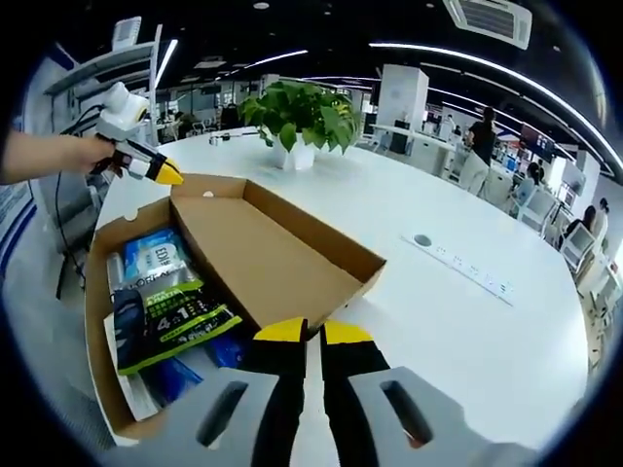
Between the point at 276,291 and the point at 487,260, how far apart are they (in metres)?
0.447

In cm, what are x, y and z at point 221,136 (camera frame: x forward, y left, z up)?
(103.8, 53.7, 55.1)

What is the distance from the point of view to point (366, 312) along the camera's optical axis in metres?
0.239

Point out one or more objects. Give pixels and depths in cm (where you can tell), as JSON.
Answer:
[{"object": "open brown cardboard shoe box", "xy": [97, 321]}, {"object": "potted green plant", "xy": [302, 112], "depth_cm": 49.1}, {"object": "table", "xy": [467, 341], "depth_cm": 18.9}, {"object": "flat socket strip", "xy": [467, 265], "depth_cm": 31.7}]

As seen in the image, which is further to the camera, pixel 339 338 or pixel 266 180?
pixel 266 180

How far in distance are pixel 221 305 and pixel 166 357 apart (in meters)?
0.073

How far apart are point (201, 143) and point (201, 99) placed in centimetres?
571.5

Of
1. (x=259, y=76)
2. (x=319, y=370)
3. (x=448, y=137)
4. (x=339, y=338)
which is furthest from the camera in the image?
(x=259, y=76)

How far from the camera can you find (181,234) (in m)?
0.265

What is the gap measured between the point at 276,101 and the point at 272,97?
0.019 m

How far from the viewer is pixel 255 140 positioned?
1043 mm

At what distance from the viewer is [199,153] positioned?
32.74 inches

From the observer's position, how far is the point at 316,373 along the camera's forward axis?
0.565 feet

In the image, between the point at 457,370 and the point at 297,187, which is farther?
the point at 297,187

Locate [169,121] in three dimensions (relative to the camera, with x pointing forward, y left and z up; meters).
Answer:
(3.782, 3.673, 2.806)

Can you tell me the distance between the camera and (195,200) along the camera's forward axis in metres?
0.296

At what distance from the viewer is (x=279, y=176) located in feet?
1.940

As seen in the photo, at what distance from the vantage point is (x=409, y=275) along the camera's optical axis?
11.57 inches
